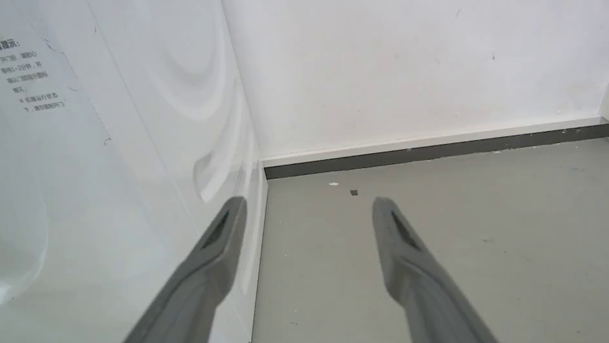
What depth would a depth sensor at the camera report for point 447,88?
29.3 inches.

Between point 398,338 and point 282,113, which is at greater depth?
Point 282,113.

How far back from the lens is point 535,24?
26.6 inches.

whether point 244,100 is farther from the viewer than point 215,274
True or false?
True.

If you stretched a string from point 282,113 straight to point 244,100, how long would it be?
4.0 inches.

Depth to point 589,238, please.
23.0 inches.

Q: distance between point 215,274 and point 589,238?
30.0 inches.

